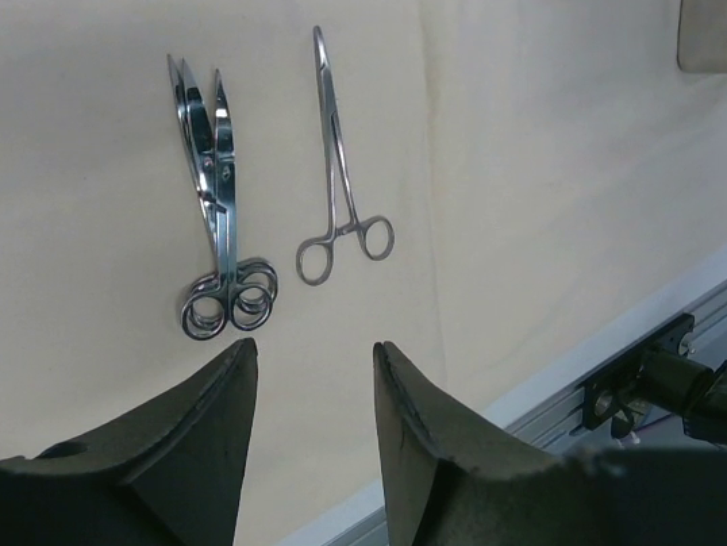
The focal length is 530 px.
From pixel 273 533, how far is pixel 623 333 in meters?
0.42

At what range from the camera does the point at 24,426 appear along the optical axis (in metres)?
0.24

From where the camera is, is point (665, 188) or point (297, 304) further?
point (665, 188)

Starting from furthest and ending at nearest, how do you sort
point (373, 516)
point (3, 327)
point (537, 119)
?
point (373, 516) > point (537, 119) > point (3, 327)

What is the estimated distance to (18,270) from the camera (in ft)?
0.74

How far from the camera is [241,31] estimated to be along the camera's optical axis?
253 mm

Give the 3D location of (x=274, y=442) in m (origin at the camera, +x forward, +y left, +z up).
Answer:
(0.337, 0.057, -0.110)

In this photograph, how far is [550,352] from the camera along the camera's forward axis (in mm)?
498

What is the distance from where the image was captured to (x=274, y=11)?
0.26m

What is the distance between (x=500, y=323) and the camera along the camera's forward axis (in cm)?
43.9

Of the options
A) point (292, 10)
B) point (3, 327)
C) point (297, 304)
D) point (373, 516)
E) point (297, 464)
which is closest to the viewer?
point (3, 327)

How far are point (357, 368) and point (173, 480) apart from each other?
0.957 ft

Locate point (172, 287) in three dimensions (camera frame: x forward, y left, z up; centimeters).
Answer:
(26.8, 9.8, -0.7)

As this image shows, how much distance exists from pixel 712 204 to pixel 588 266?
0.725 ft

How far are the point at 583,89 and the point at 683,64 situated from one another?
14.2 centimetres

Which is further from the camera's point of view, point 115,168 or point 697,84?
point 697,84

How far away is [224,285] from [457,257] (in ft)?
0.58

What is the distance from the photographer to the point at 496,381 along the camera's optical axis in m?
0.46

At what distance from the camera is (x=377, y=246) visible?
34.1 cm

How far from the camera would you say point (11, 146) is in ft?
0.69

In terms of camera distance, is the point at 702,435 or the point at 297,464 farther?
the point at 702,435

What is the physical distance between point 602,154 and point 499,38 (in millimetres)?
160

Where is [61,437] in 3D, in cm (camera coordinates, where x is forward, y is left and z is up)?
(25.5, 15.2, -8.3)
